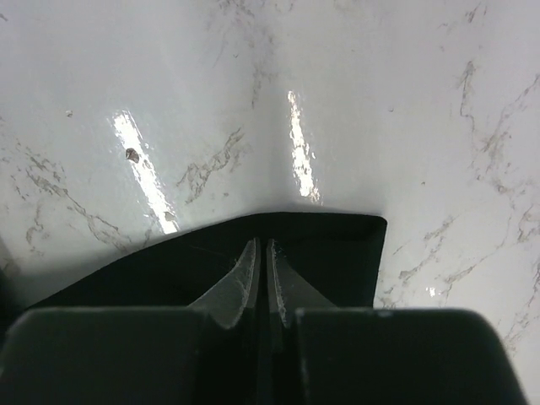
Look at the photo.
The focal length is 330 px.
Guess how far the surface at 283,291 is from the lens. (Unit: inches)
3.5
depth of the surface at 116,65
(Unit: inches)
4.8
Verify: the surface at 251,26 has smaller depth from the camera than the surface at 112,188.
Yes
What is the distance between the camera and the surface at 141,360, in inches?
1.2
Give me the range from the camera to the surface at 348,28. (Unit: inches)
4.8
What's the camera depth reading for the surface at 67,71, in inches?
4.8
